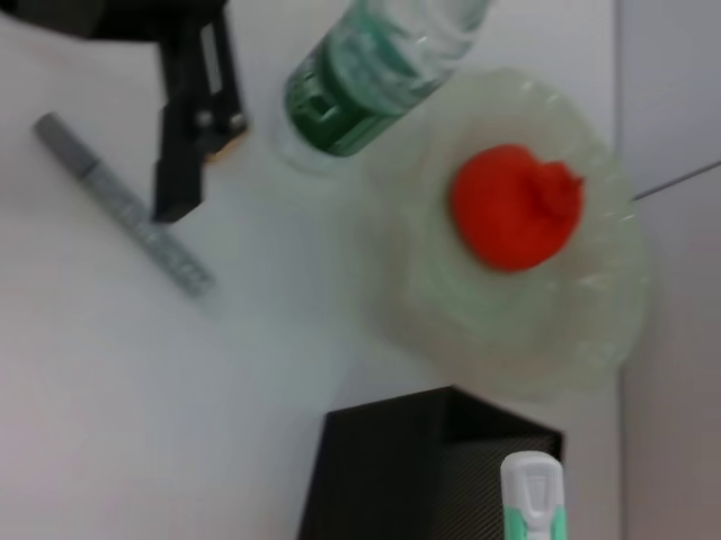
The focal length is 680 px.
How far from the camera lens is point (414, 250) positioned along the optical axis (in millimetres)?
433

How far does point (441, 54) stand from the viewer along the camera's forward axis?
31.7 centimetres

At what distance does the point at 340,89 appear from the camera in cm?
34.4

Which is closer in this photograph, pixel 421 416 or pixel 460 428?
pixel 421 416

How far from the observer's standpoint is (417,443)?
0.295 metres

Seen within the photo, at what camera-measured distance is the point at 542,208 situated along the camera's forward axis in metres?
0.432

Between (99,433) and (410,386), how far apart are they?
0.179 metres

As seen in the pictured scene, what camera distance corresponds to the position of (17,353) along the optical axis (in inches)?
12.02

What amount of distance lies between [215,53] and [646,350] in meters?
0.403

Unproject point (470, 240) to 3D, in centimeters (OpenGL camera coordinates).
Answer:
(6.8, 2.1, -45.3)

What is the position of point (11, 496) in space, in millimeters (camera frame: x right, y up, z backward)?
(-150, -95, -290)

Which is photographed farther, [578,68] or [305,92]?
[578,68]

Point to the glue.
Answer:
(532, 495)

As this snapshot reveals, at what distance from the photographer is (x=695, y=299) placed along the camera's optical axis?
0.484 meters

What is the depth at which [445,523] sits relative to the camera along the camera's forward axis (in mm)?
364

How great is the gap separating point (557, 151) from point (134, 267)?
0.301m

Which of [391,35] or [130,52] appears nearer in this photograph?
[391,35]

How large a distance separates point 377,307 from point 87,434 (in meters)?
0.178

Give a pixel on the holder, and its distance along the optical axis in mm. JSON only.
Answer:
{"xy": [417, 474], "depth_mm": 287}
